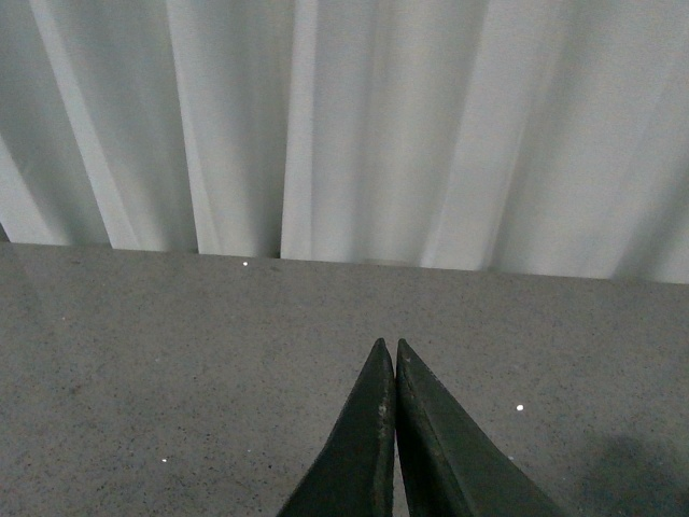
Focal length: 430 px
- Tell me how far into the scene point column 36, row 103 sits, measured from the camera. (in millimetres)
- In this image, the depth of point column 36, row 103 is roughly 525 mm.
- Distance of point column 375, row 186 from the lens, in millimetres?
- The range from the camera to point column 375, row 186 is 556 mm.
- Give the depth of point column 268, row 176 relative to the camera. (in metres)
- Along the camera's viewing axis, point column 268, row 176 is 0.570 m out.
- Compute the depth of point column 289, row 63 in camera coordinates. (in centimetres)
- Point column 289, row 63 lies at roughly 47.9 cm from the camera.
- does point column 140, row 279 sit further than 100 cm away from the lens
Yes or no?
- No
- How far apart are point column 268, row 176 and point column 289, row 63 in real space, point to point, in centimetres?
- distance from point column 268, row 176 to point column 289, row 63 is roughly 14.7 cm
